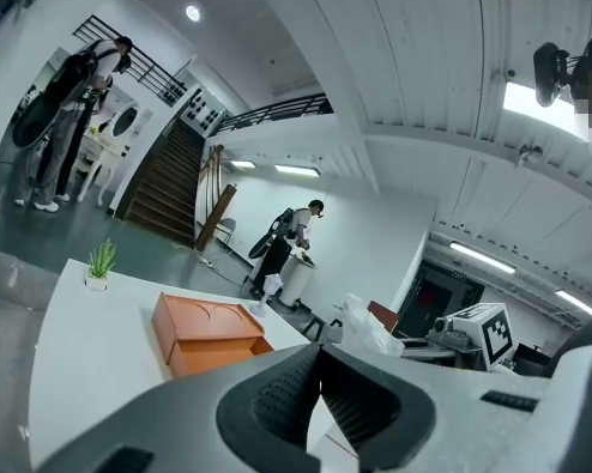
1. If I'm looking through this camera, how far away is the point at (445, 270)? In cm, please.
373
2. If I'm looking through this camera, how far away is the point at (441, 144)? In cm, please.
140
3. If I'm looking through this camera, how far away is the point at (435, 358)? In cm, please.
15
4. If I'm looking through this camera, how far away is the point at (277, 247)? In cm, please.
258
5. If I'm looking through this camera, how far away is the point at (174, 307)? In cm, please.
34
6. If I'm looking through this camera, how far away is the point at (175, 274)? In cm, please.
179
